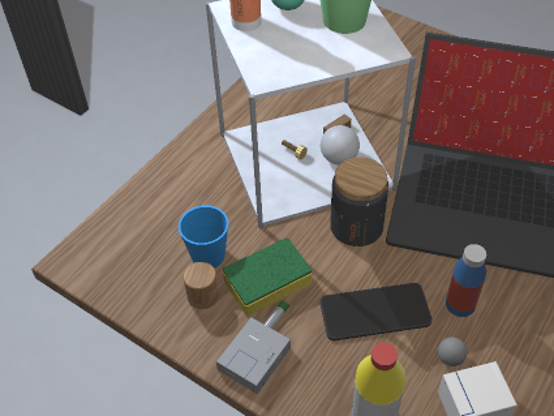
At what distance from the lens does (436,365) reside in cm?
106.6

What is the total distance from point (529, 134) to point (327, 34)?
404 mm

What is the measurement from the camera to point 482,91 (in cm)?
124.3

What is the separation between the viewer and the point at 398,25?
61.35 inches

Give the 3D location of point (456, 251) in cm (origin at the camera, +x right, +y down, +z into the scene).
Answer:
(27.8, 6.6, 117.6)

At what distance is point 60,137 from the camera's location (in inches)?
100.62

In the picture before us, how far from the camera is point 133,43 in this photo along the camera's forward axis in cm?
286.4

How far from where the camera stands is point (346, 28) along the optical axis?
3.566 feet

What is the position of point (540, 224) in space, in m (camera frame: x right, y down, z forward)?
(0.419, 0.027, 1.204)

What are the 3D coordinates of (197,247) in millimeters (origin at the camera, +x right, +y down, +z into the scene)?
(-116, 57, 1122)

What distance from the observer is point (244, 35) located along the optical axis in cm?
109.9

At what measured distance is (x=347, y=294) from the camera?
113.6cm

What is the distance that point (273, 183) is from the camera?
1.280m

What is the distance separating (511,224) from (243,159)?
0.458 meters

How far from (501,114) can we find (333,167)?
0.293 m
